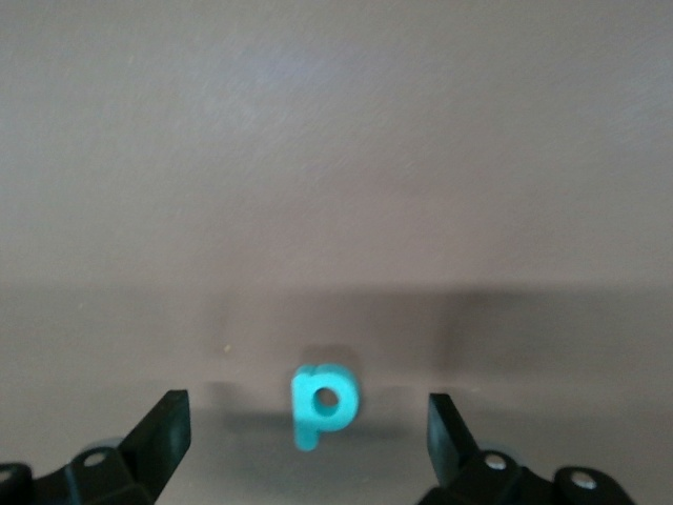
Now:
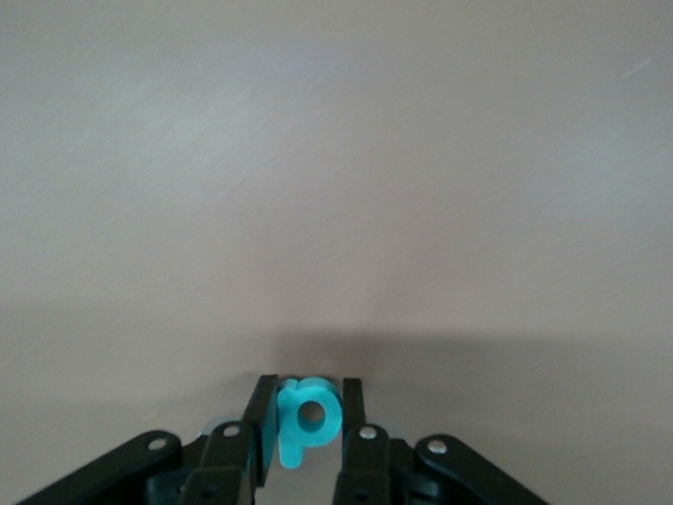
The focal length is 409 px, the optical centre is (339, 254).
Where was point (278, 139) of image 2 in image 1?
[342, 25]
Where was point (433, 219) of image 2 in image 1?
[531, 100]
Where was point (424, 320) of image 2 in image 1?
[525, 220]
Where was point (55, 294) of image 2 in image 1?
[124, 223]
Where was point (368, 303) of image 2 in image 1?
[459, 205]
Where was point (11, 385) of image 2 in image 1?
[95, 318]
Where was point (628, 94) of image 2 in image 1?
out of view
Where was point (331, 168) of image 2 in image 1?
[406, 52]
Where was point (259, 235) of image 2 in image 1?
[329, 138]
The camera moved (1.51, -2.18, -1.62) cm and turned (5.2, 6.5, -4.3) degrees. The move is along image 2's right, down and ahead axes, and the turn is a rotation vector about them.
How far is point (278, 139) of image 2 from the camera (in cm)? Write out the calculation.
Same point in image 1: (342, 25)
Lens distortion: small
With the camera's turn undone = (342, 25) rotated by (-5.2, -6.5, 4.3) degrees = (312, 70)
Shift in y = 70 − 139 = -69 px
Pixels from centre = 70 − 254 = -184 px
Depth = (focal length × move down − pixels from centre × move ahead) / shift = (409 × (-2.18) − (-184) × (-1.62)) / (-69) = (-891.62 − 298.08) / (-69) = -1189.7 / (-69) = 17.2 cm
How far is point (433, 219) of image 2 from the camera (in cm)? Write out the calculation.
Same point in image 1: (531, 100)
Lens distortion: small
With the camera's turn undone = (531, 100) rotated by (-5.2, -6.5, 4.3) degrees = (481, 159)
Shift in y = 159 − 219 = -60 px
Pixels from centre = 159 − 254 = -95 px
Depth = (focal length × move down − pixels from centre × move ahead) / shift = (409 × (-2.18) − (-95) × (-1.62)) / (-60) = (-891.62 − 153.9) / (-60) = -1045.52 / (-60) = 17.4 cm
